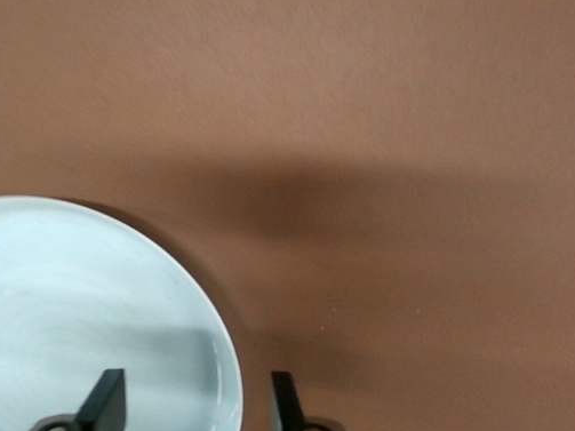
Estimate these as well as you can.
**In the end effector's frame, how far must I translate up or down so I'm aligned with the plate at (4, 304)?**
The TCP, moving up or down in the gripper frame to center on the plate at (4, 304), needs to go 0.8 inches up.

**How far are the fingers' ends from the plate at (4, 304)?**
The gap from the gripper tips to the plate at (4, 304) is around 4.4 inches.

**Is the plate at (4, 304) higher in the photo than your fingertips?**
Yes.

